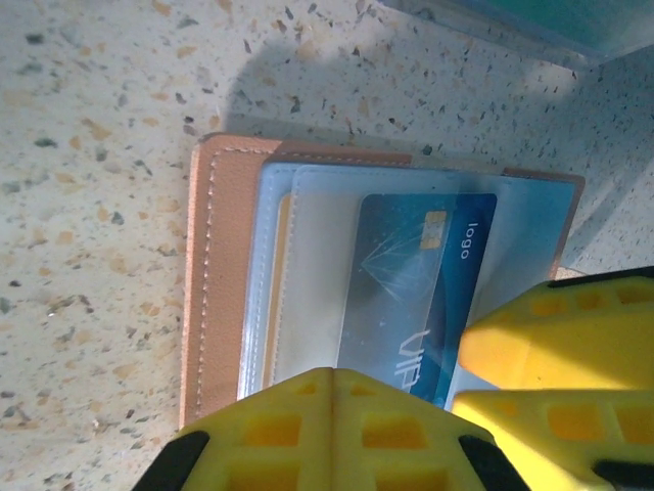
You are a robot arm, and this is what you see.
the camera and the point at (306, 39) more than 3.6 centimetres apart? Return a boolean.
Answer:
true
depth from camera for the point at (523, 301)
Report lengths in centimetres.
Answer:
about 13.2 centimetres
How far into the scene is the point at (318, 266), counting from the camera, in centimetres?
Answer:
about 9.8 centimetres
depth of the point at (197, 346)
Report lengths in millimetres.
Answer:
about 91 millimetres
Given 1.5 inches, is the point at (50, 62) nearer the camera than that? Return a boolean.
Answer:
false
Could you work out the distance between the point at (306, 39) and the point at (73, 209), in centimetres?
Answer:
about 5.8 centimetres
